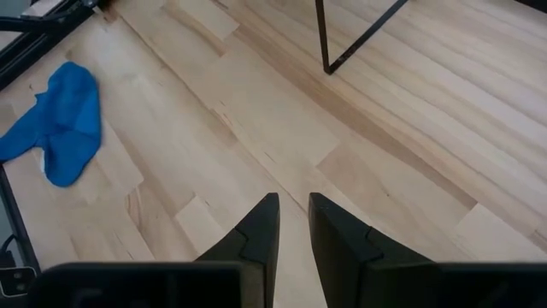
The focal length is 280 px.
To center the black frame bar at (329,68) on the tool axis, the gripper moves 68 mm right and 34 mm up.
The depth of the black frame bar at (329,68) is 388 mm.
